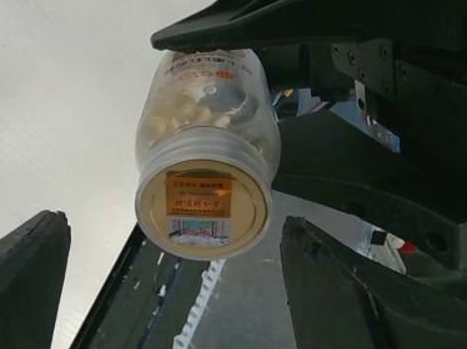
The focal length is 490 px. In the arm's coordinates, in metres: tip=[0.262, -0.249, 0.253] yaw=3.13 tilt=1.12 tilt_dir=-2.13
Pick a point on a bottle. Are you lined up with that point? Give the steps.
Bottle: at (209, 132)
Going straight down, the gripper lands at: (172, 219)
Gap right in the image: about 0.003 m
Gap up in the image: about 0.026 m
Image right, in the arm's axes = (cos(yaw), sin(yaw)) = (cos(3.13), sin(3.13)) = (-1.000, 0.012)
Image up, in the arm's axes = (-sin(yaw), cos(yaw)) = (-0.012, -1.000)
Move = gap right * image right + gap up * image up = 0.003 * (-1.000, 0.012) + 0.026 * (-0.012, -1.000) = (-0.003, -0.026) m
Target = tip + move = (0.262, -0.249) + (-0.003, -0.026) = (0.259, -0.275) m
Distance to move = sqrt((-0.003)^2 + (-0.026)^2) = 0.026 m
Lined up (within 0.02 m)? 0.026 >= 0.02, so no
